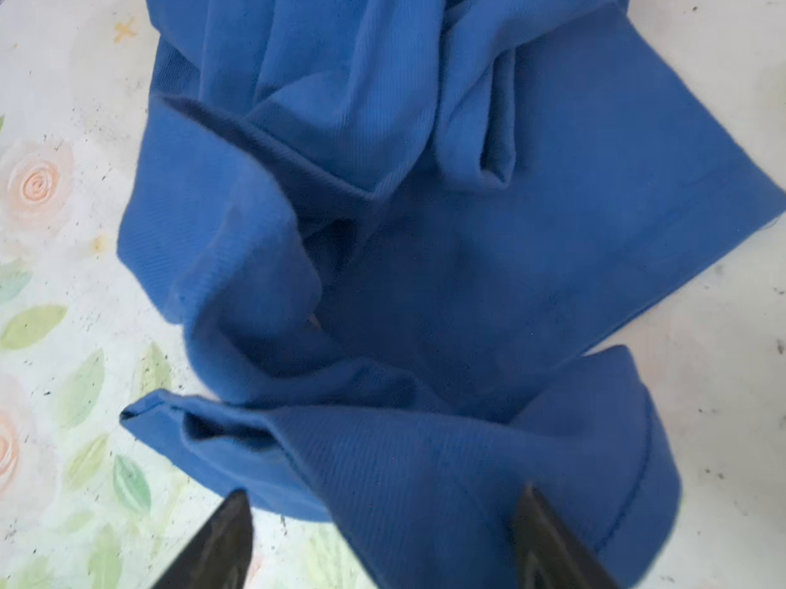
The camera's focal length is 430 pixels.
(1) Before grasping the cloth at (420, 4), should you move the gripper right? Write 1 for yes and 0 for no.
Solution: 1
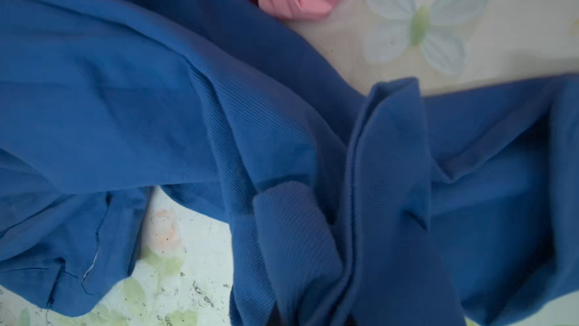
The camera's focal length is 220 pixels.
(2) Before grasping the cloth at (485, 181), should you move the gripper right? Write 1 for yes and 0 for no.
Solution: 1
